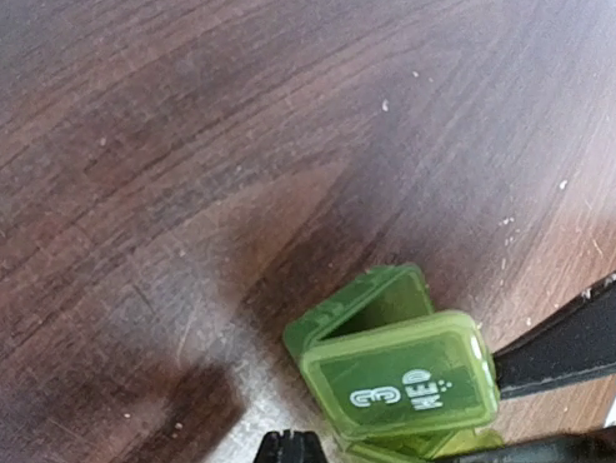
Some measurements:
(1) What's the distance to the spot at (221, 417) from the camera position?
Solution: It's roughly 106 millimetres from the lens.
(2) hey which is further back, the spot at (120, 293) or the spot at (539, 299)
Solution: Looks like the spot at (539, 299).
(3) Compute the depth of the spot at (18, 71) in camera coordinates.
Solution: 83 millimetres or so.
(4) Compute the depth difference, the spot at (455, 19) minus the spot at (404, 244).
Solution: It's 22 millimetres farther away.
(5) What distance separates the spot at (106, 55) from the camera?
Solution: Its depth is about 95 millimetres.
